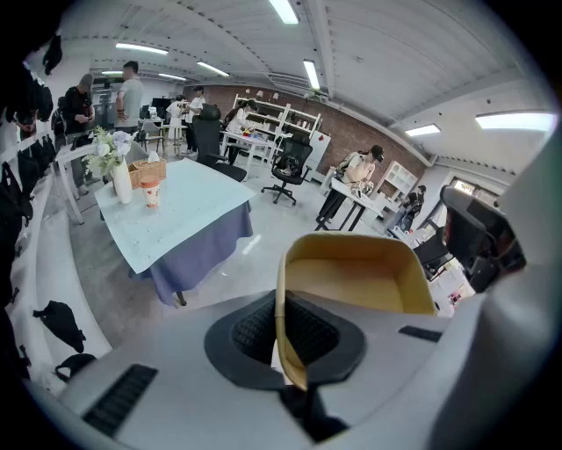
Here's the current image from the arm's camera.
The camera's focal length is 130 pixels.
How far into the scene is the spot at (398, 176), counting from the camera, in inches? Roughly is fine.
About 128 in.
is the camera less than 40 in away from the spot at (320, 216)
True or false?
false
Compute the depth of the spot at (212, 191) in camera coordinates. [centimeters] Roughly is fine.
It's 67 cm away.
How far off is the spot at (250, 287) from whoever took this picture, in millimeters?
Looks like 1052 mm.
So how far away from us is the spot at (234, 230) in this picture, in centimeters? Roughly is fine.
86 cm.
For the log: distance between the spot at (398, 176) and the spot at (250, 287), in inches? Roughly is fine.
About 196 in.
